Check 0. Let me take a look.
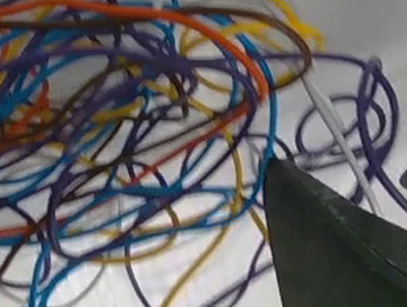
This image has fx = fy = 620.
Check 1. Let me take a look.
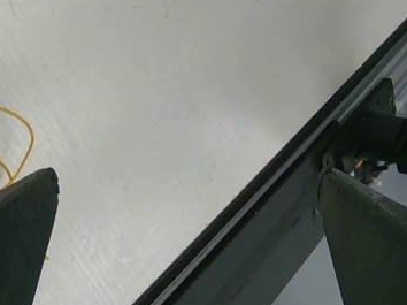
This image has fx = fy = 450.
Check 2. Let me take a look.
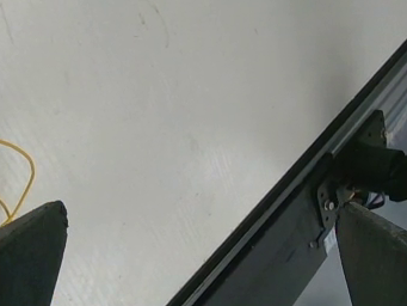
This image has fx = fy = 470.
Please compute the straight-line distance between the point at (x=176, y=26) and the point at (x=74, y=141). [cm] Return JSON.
{"estimate_cm": 12.8}

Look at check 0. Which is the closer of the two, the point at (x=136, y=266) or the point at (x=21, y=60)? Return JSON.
{"estimate": "point at (x=21, y=60)"}

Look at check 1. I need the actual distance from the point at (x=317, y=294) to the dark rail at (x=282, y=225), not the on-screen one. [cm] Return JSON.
{"estimate_cm": 16.4}

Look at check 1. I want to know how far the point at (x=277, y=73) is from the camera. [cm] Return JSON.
{"estimate_cm": 48.4}

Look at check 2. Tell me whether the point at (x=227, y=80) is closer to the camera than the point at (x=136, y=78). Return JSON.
{"estimate": false}

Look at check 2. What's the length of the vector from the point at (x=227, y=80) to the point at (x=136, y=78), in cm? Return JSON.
{"estimate_cm": 10.7}

